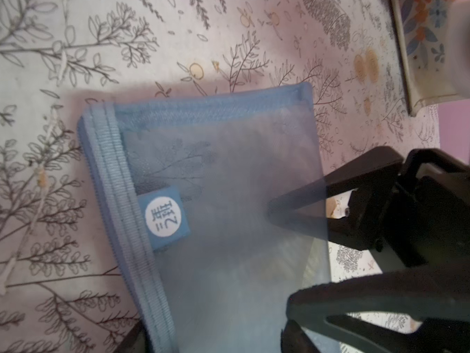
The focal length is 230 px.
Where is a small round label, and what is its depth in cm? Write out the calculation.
Location: (165, 218)
Edge pixels: (163, 196), (163, 236)
Apparent span = 236 - 196 = 40 px
Physical span ~ 1.7 cm
Distance from the camera = focal length * physical span / apparent span = 230 * 1.7 / 40 = 9.8 cm
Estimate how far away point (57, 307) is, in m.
0.08
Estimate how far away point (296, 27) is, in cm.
18.1
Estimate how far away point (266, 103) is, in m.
0.15
